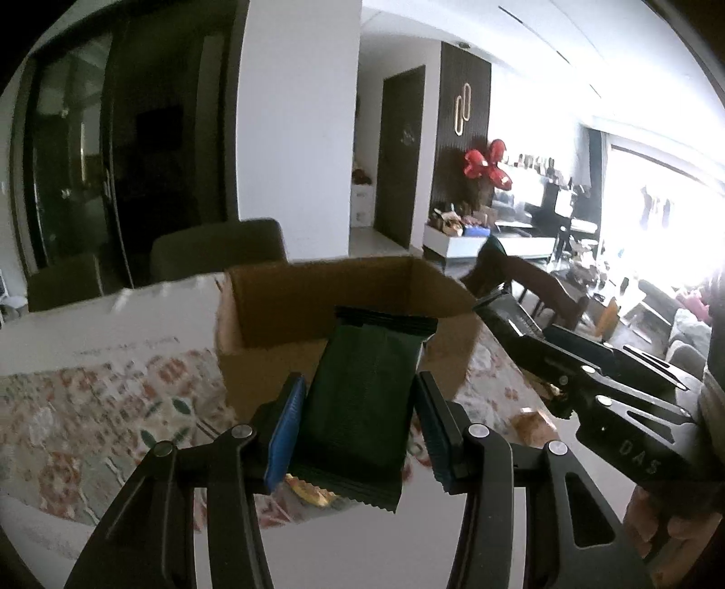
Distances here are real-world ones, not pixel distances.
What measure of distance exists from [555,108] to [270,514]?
4557 millimetres

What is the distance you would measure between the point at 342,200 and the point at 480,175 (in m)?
1.746

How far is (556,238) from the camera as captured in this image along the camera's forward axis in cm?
295.5

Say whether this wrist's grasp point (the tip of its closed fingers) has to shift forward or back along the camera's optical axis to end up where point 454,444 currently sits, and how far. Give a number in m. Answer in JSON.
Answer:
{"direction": "back", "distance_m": 0.054}

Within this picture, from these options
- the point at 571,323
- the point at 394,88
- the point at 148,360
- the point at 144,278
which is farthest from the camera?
the point at 394,88

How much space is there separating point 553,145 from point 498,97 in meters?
1.261

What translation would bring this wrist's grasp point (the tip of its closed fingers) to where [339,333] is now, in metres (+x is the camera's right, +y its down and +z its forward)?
(-0.010, -0.022, 0.006)

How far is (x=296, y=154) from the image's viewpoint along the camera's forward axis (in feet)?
3.950

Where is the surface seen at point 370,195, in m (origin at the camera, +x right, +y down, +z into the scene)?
(0.150, -1.501, 3.492)

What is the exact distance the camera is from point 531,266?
0.613 m

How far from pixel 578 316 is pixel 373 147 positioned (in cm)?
357.1

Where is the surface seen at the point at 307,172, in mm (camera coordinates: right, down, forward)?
(-260, -685, 1279)

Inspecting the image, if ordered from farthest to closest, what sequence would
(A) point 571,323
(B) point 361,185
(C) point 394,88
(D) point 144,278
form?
(B) point 361,185 → (C) point 394,88 → (D) point 144,278 → (A) point 571,323

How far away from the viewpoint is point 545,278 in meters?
0.574

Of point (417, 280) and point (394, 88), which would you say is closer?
point (417, 280)

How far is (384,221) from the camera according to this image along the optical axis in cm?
346.1

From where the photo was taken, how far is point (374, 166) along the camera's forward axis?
3373mm

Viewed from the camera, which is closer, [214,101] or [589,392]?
[589,392]

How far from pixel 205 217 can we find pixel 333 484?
1606 mm

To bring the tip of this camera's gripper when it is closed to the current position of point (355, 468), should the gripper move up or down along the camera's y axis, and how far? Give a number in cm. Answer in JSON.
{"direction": "down", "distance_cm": 2.6}

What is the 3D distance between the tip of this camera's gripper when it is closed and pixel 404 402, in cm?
2.9

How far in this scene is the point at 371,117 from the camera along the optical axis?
3146mm

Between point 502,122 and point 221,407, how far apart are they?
3.394 meters

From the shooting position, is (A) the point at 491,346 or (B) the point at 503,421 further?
(A) the point at 491,346

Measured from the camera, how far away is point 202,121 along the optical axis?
1046 millimetres

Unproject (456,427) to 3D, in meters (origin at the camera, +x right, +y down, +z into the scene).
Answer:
(0.033, 0.040, 0.083)

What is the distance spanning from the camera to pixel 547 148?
2.605 m
